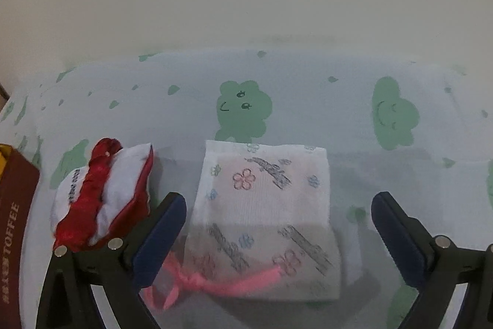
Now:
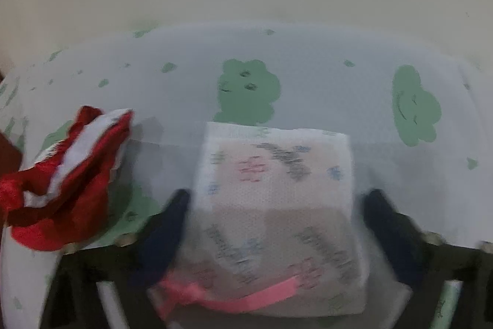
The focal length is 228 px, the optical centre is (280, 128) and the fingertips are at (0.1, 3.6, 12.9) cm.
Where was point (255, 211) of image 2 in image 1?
[247, 213]
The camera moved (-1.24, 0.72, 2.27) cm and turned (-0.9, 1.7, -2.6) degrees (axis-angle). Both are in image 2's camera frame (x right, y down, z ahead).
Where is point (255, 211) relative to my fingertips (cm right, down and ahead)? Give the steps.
In image 1: (247, 213)
Lens distortion: too large to triangulate
Depth ≈ 9.3 cm
Right of the camera ≈ -1.1 cm
Down from the camera ≈ 3.6 cm
From the fingertips = (right, down, depth) − fingertips = (-1.1, 3.6, 9.3) − (0.1, 3.6, 12.9) = (-1.2, 0.0, -3.6) cm
Between the fingers? maybe
